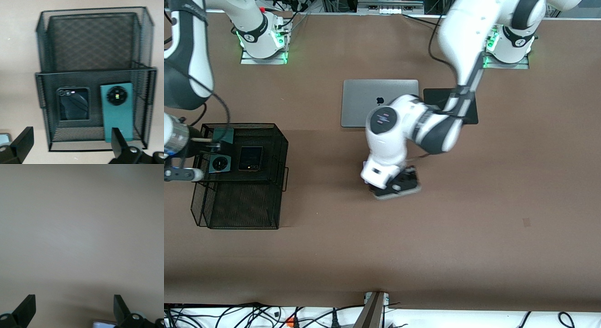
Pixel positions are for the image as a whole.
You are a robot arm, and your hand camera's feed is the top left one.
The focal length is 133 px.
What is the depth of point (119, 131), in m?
0.136
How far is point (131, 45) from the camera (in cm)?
39.5
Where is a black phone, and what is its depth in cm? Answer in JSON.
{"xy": [73, 104], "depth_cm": 30.3}
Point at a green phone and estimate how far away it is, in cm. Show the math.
Position in the image: (117, 112)
Opposite edges: (102, 114), (133, 111)
Size in the image = √((133 − 102)² + (114 − 111)²) = 31 px
Real size ≈ 7.0 cm
Depth = focal length × real size / size in the image = 133 × 7.0 / 31 = 30.0 cm
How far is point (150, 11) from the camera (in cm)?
36.8
